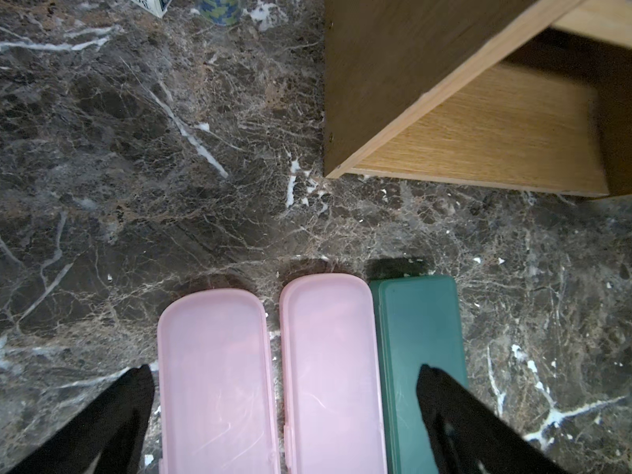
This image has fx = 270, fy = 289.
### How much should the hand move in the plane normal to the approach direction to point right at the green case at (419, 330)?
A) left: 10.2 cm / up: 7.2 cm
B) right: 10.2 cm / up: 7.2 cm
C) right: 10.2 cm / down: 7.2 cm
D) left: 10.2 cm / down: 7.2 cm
C

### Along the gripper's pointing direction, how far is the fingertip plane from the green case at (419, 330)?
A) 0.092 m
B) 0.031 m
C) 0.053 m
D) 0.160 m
A

